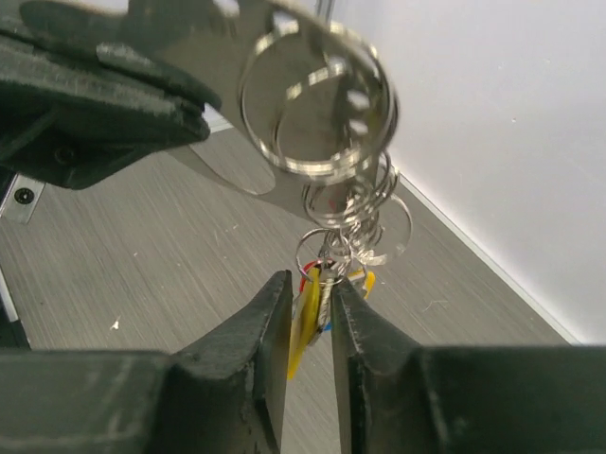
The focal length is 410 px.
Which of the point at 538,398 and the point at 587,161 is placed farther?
the point at 587,161

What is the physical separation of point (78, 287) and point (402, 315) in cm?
49.5

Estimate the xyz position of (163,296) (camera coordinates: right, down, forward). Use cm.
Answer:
(-20.6, 10.3, 61.2)

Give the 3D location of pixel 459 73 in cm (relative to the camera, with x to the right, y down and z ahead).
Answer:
(27.5, -26.9, 70.6)

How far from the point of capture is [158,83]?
0.10 metres

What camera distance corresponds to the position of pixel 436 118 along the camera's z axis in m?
0.78

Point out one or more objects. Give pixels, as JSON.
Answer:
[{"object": "yellow-headed keys", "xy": [305, 318]}, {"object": "plate", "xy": [158, 28]}, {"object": "rings", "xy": [319, 104]}]

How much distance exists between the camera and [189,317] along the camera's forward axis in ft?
1.96

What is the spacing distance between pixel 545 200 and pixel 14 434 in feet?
2.50

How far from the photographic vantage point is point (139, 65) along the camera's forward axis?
0.09 meters

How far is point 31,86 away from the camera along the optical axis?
94 millimetres

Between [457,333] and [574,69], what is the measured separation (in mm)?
428

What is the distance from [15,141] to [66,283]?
55.0 cm

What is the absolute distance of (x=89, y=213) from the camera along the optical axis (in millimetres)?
685

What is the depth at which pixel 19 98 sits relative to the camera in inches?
4.26

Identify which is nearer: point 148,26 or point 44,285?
point 148,26

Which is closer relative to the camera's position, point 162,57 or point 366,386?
point 366,386

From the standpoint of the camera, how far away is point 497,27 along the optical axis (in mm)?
629
